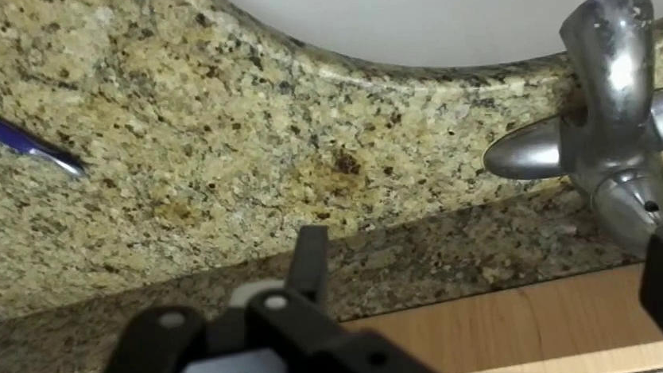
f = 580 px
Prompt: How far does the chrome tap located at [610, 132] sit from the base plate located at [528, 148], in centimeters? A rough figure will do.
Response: 9

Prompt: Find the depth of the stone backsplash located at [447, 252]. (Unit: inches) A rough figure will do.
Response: 17

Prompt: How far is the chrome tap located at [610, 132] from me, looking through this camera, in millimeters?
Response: 291

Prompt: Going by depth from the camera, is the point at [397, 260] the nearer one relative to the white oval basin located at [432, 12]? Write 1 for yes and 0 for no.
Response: 0

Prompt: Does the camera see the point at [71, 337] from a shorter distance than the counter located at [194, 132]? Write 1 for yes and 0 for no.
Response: 0

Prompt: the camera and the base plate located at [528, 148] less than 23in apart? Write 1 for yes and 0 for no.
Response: 1

